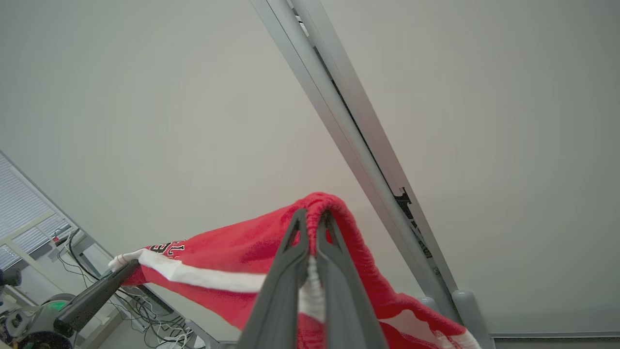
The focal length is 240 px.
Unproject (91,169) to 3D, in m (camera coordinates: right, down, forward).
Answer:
(-0.595, -0.011, 0.642)

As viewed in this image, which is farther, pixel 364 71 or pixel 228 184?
pixel 228 184

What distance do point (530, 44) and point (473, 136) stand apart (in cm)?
11.1

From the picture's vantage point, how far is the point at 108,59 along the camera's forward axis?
436 mm

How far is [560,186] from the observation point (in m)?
0.293

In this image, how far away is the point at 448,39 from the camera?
265 millimetres

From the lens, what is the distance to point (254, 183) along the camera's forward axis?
473mm

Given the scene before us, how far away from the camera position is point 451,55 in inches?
10.65

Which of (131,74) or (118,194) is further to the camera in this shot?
(118,194)

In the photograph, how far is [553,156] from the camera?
0.281 m

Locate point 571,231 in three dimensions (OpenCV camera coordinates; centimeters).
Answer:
(36.7, 8.1, 31.4)

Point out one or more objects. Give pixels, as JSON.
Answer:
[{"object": "garment", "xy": [228, 252]}]

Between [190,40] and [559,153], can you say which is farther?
[190,40]

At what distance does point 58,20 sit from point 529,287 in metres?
0.966

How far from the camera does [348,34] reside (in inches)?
11.77

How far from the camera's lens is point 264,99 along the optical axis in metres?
0.376

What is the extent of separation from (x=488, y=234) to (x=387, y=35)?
32.9cm

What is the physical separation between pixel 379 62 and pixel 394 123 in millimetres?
83
